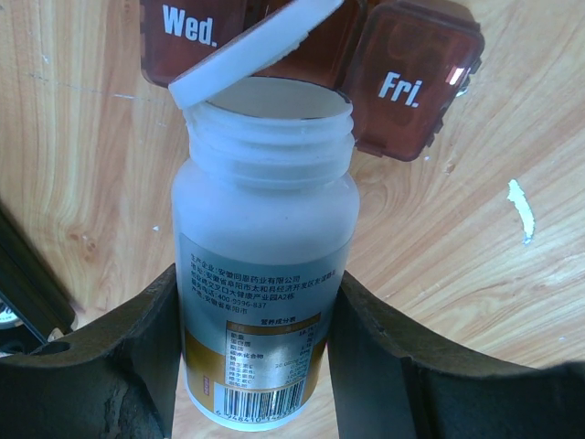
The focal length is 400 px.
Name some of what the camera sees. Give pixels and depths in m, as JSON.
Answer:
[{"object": "white plastic bottle", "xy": [262, 201], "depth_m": 0.085}]

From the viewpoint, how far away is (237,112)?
0.258 ft

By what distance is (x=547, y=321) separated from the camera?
0.627ft

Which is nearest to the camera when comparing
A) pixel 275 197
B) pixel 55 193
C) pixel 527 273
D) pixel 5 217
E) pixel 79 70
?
pixel 275 197

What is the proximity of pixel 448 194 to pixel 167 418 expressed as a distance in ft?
0.399

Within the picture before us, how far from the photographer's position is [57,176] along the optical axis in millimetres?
184

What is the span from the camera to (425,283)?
189mm

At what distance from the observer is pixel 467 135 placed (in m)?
0.135

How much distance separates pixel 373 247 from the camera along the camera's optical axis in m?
0.178

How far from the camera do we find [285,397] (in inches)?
4.66

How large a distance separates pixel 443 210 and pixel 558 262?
0.173 feet

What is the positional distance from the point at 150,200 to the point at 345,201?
4.72 inches

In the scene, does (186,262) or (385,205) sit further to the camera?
(385,205)

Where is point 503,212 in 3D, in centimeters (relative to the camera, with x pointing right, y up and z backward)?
(7.8, 0.3, -15.3)

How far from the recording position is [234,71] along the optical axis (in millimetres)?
74

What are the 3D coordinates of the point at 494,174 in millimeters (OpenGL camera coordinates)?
(70, 16, -143)

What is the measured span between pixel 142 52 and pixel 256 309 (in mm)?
78

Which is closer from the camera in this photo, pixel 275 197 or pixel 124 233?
pixel 275 197
